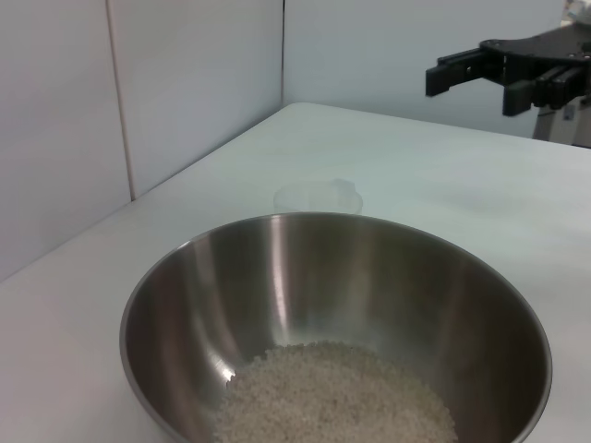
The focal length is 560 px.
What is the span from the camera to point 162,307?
328 millimetres

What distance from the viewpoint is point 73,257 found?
0.497 meters

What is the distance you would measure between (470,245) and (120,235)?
32.9 cm

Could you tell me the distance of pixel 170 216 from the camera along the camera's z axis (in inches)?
22.31

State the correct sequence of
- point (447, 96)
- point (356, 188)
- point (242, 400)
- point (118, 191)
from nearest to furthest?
point (242, 400) → point (118, 191) → point (356, 188) → point (447, 96)

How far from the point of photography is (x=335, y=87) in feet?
2.861

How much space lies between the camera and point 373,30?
81.8 cm

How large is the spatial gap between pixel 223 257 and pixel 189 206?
225mm

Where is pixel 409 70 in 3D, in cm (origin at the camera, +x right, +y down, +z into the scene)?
(17.6, -22.5, 82.9)

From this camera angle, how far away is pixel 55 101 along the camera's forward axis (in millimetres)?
467

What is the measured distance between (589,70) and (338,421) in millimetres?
265

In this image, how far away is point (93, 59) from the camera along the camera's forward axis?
1.622 feet

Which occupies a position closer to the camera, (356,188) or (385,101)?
(356,188)

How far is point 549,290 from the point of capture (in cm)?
47.3

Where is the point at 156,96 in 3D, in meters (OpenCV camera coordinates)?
(-0.138, -0.133, 0.587)

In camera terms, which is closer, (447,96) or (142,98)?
(142,98)

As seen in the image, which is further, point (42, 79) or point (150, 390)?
point (42, 79)

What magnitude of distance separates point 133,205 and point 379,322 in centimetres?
30.6

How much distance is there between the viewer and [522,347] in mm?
296

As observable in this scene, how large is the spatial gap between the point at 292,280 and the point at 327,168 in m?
0.301

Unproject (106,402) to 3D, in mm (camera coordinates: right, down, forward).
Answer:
(-115, 113, 356)

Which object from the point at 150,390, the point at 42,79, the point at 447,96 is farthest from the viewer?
the point at 447,96

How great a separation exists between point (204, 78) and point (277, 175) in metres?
0.144
